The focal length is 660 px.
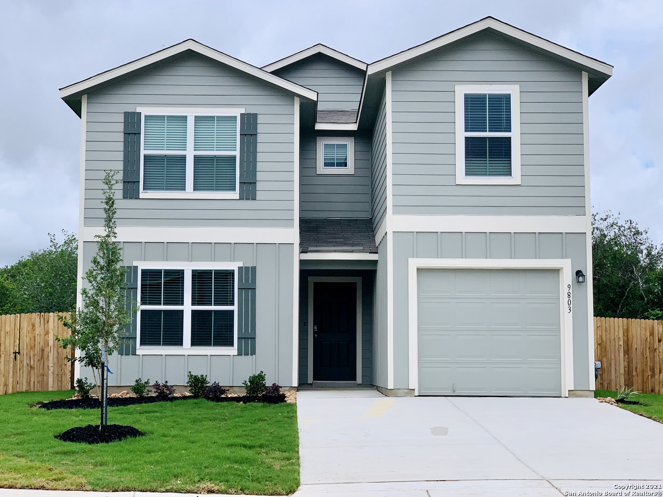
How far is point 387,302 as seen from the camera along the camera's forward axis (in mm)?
10711

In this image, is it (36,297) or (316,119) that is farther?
(36,297)

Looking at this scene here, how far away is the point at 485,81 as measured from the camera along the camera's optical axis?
1098cm

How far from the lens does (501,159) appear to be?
10852mm

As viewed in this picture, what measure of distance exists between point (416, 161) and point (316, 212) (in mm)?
3307

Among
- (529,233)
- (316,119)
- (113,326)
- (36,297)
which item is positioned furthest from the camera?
(36,297)

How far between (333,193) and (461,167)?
3.52 meters

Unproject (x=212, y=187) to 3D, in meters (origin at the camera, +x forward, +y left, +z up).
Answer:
(11.48, 2.06, 1.06)

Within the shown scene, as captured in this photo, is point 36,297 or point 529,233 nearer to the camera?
point 529,233

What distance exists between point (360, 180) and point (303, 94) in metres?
2.70

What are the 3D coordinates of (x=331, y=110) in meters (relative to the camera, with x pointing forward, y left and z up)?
(14.81, 0.01, 3.07)

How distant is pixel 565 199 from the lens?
10.8 m

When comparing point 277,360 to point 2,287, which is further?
point 2,287

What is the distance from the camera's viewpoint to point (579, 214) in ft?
35.3

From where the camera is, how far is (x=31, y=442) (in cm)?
722

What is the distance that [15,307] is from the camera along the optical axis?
2638 cm

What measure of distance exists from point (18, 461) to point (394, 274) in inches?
240

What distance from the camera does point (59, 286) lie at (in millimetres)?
19500

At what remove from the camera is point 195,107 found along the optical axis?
37.9 feet

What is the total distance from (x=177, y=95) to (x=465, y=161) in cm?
508

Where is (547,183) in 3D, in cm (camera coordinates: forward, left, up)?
(1081, -352, 106)

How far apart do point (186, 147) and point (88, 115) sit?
1.80 meters

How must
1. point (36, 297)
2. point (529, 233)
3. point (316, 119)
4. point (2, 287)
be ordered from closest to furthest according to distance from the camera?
1. point (529, 233)
2. point (316, 119)
3. point (36, 297)
4. point (2, 287)
